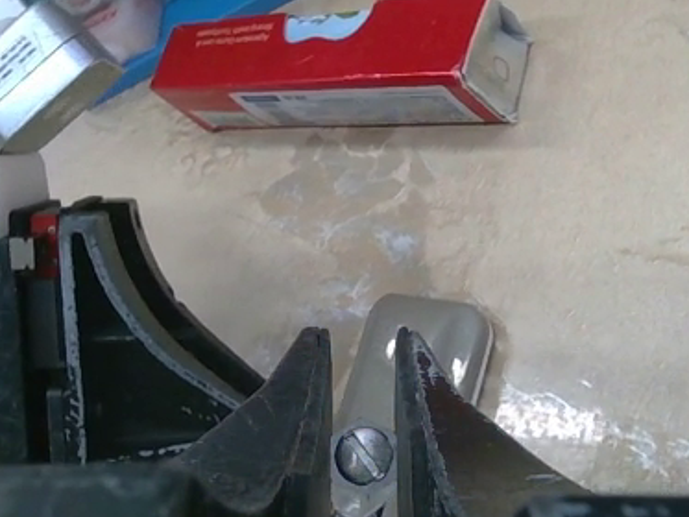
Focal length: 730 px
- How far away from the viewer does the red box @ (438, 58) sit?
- 27.1 cm
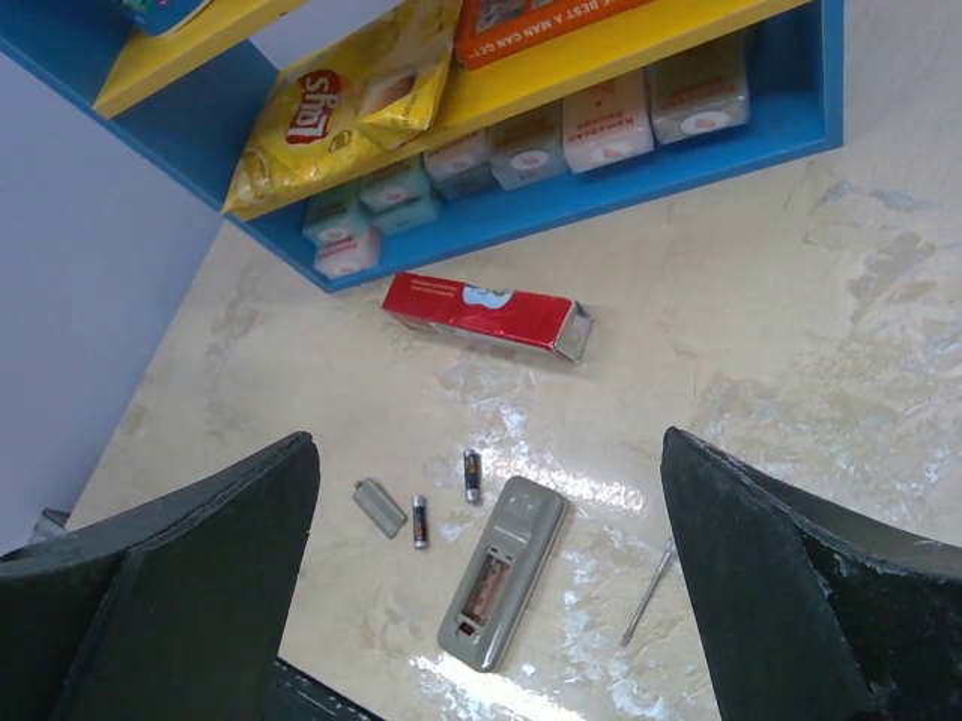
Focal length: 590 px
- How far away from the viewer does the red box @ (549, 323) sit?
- 44.4 cm
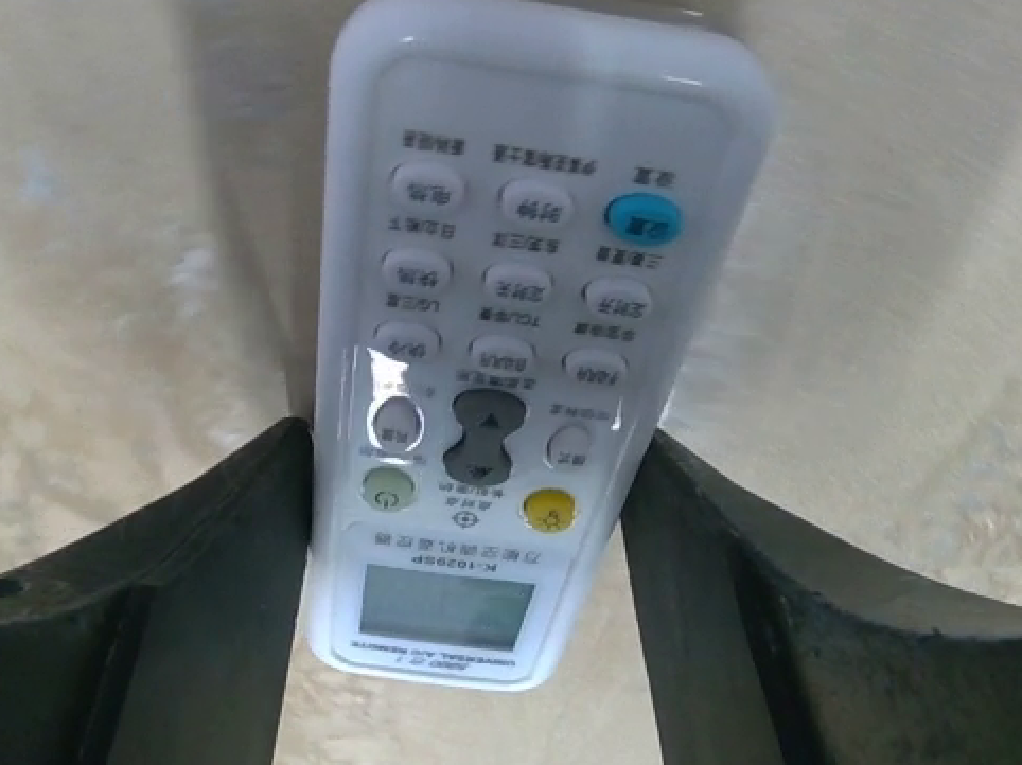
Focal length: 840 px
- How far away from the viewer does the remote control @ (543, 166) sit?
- 9.6 cm
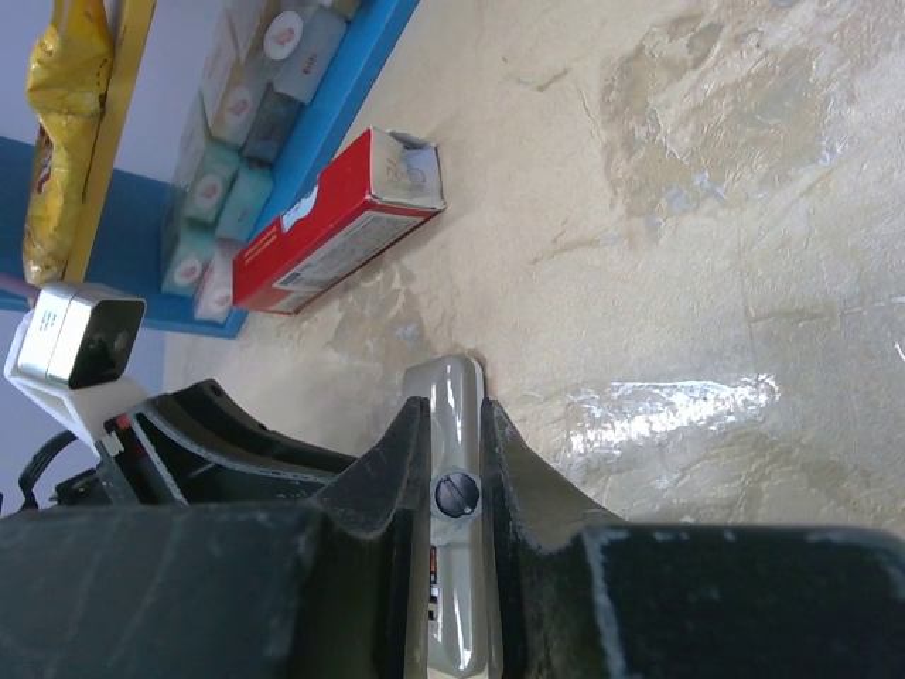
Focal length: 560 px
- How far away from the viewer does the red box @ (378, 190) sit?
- 26.7 cm
